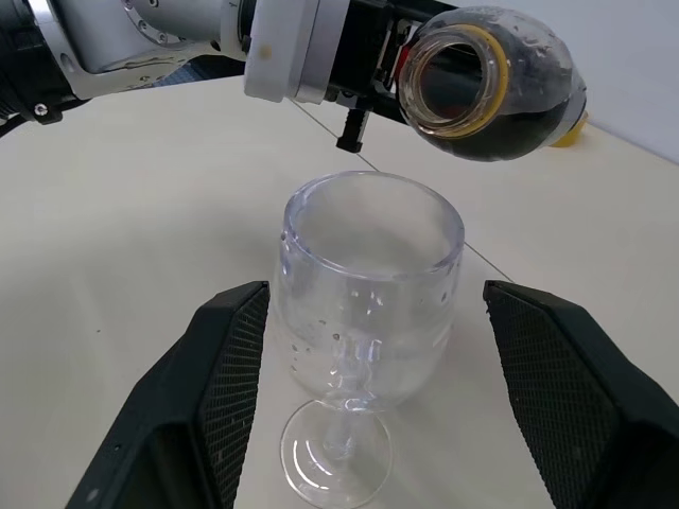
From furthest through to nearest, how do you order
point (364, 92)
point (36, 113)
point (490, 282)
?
point (36, 113) → point (364, 92) → point (490, 282)

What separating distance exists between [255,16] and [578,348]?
15.2 centimetres

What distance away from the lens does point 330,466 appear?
243 millimetres

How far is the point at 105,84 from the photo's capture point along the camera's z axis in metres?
0.22

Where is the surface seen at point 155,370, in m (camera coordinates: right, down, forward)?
(-0.029, 0.018, 0.065)

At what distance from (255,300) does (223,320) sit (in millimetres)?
16

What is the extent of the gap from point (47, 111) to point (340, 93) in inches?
6.56

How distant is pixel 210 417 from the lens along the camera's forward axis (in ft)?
0.20

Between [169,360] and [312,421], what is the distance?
0.698 ft

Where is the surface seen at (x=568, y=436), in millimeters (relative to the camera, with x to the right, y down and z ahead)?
(38, 29, 68)

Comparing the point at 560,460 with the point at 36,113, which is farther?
the point at 36,113

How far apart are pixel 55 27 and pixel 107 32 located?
0.02 meters

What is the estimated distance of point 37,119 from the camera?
0.22 metres

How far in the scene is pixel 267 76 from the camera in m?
0.16

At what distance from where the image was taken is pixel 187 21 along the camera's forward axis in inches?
7.32

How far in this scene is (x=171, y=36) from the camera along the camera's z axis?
0.649 feet

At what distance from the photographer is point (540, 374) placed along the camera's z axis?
0.08 m

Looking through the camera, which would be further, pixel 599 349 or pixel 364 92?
pixel 364 92

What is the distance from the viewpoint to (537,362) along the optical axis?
77 millimetres

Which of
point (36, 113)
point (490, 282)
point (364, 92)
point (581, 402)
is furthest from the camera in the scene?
point (36, 113)

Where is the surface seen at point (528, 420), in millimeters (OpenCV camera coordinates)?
(37, 31, 81)

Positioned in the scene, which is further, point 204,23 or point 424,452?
point 424,452
